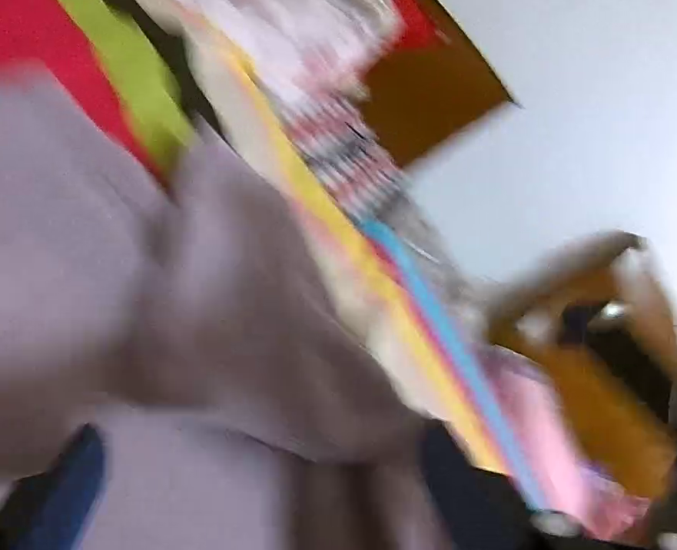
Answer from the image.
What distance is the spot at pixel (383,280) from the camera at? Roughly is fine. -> 17 in, roughly.
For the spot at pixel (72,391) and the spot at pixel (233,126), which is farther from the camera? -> The spot at pixel (233,126) is farther.
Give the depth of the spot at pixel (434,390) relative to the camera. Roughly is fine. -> The depth is 16 in.
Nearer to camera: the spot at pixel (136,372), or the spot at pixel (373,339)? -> The spot at pixel (136,372).
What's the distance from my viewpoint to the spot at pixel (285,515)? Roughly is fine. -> Depth: 7 in.
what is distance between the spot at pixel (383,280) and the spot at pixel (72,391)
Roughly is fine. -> It's about 12 in.
